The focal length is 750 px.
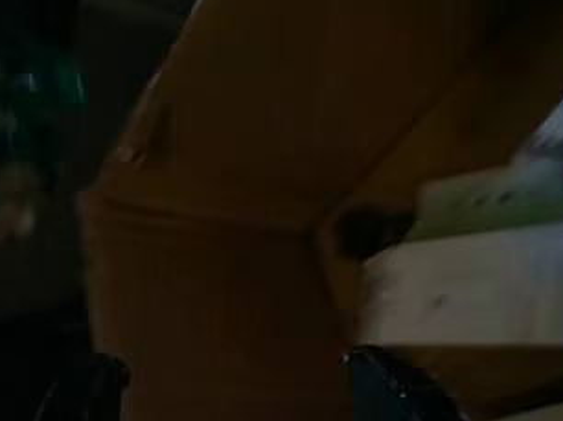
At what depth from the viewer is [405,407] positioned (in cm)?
8.7

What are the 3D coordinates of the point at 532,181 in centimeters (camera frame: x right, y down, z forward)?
(11.2, -1.2, 36.1)

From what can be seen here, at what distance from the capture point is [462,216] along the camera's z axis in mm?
387

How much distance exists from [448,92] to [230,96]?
138 mm

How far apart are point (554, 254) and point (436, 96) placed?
0.527ft

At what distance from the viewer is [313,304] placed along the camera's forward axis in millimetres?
507

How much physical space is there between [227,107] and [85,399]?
0.34 meters

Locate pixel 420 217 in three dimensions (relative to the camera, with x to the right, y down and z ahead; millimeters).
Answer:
(72, 5, 411)

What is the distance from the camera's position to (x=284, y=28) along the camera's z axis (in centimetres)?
39.6

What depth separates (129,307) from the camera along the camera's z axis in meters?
0.42

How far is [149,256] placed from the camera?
455 millimetres

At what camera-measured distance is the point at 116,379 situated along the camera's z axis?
0.10m

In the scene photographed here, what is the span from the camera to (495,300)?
1.171ft

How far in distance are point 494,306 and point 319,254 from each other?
0.18 m

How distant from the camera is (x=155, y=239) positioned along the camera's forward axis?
46.4cm

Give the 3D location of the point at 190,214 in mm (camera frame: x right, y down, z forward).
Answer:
(-57, 3, 472)

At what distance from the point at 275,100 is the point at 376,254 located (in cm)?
11.9

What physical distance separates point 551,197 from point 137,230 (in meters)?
0.23
